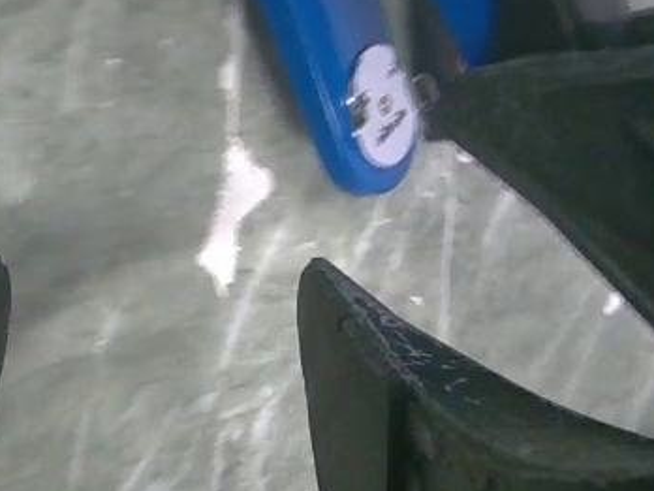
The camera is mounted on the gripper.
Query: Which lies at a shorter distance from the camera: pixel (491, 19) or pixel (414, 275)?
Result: Should be pixel (491, 19).
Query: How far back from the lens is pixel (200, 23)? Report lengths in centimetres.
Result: I'd estimate 18.0 cm.
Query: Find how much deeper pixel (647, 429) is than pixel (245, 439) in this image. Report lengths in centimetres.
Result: That's about 14.1 cm.
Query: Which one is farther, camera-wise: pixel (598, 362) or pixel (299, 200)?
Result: It's pixel (598, 362).
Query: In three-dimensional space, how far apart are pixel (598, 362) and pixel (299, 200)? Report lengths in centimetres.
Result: Somewhere around 16.6 cm.
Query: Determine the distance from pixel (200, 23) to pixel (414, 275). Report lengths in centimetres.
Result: I get 10.6 cm.
